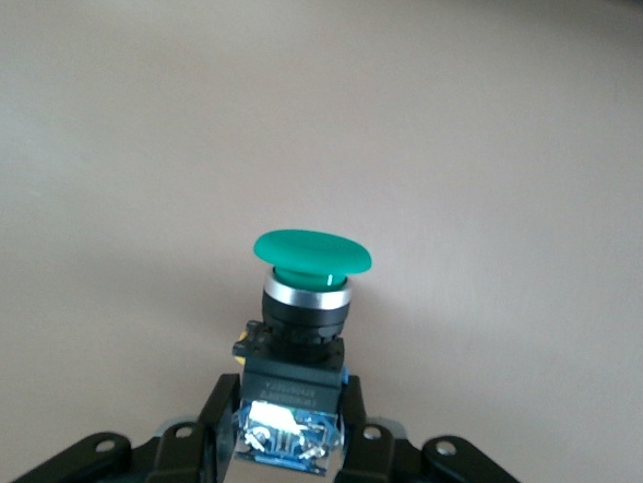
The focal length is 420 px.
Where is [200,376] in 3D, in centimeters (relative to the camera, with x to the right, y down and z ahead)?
(-8.3, 9.2, 28.6)

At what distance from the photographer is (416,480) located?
0.342ft

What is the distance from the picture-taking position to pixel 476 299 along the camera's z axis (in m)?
0.278

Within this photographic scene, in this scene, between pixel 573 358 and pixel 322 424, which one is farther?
pixel 573 358

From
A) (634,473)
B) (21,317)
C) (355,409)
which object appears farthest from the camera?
(21,317)

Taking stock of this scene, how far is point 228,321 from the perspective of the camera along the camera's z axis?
28.8 centimetres

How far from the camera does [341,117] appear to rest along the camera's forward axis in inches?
11.59

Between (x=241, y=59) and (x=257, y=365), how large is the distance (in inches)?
9.43

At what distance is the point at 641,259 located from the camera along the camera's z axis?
27.3 centimetres

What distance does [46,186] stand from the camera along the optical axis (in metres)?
0.305

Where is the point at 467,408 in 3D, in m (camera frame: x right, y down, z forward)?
(0.095, 0.108, 0.272)

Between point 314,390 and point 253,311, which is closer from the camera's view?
point 314,390

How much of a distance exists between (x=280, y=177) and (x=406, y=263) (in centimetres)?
10.5

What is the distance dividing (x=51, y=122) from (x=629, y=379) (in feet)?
1.427

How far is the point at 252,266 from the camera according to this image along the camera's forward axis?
0.290 m

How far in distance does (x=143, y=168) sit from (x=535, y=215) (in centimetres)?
27.2

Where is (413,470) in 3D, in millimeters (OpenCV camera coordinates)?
(24, 59, 107)

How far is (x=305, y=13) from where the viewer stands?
0.303 meters

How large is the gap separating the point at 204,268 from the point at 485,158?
20.5 centimetres

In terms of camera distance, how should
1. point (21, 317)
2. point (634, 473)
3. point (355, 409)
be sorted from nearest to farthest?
point (355, 409)
point (634, 473)
point (21, 317)

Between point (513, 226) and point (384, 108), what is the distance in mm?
118

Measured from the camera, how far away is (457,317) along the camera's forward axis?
0.278 meters

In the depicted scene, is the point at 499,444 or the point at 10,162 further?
the point at 10,162
